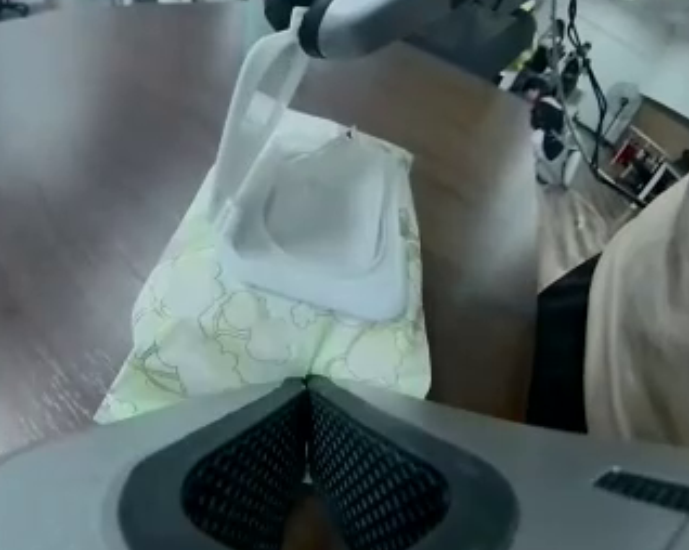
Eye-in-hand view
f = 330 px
Estimate the true distance between the dark wooden table at (27, 165) and the spot at (76, 128). ~5.6 centimetres.
which is deeper the spot at (388, 98) or the dark wooden table at (27, 165) The spot at (388, 98).
What is the range offset of the spot at (18, 98) behind the spot at (419, 14)? ~9.7 centimetres.
